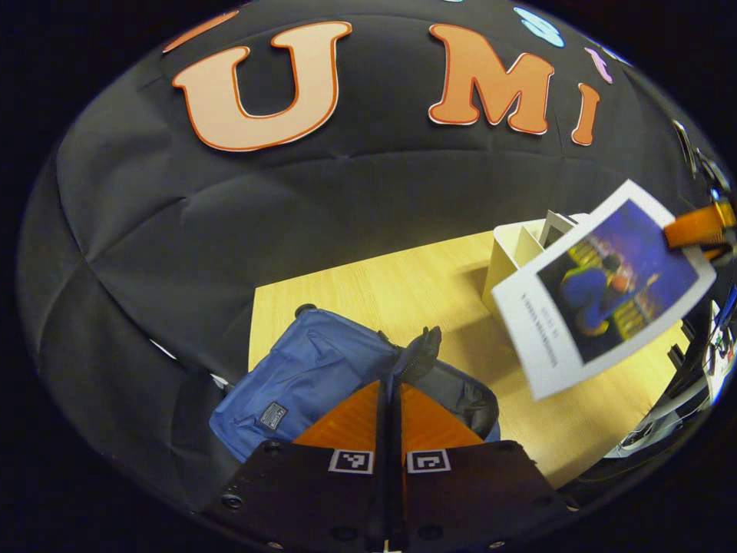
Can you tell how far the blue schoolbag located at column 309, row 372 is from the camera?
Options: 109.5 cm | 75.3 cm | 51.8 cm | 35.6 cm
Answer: 35.6 cm
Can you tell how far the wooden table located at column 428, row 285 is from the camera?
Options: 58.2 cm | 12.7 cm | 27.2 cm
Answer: 58.2 cm
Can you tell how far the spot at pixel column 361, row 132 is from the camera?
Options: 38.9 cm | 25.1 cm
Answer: 38.9 cm
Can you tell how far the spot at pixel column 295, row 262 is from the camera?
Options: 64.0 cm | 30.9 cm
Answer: 64.0 cm
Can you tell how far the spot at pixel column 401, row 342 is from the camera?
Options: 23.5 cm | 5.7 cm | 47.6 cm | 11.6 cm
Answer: 47.6 cm
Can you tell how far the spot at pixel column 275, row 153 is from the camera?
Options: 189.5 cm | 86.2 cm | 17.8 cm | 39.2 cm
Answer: 39.2 cm
